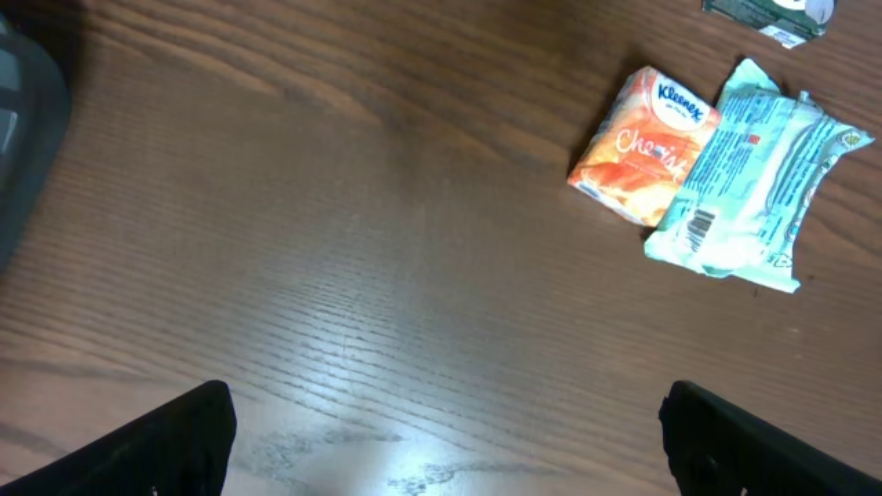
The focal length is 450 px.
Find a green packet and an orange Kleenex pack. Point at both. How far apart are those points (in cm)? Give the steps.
Green packet: pixel (726, 232), depth ~ 24.8 cm
Orange Kleenex pack: pixel (656, 130), depth ~ 24.0 cm
Gap across the image ~ 7.0 cm
Depth gap = 24.8 - 24.0 = 0.8 cm
Distance = sqrt(gap across the image**2 + depth gap**2) = sqrt(7.0**2 + 0.8**2) = 7.0 cm
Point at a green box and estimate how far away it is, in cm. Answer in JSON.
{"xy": [791, 21], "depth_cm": 24.8}
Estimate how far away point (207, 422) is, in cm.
8.9
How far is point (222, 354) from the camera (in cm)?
26.5
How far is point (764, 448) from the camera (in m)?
0.06
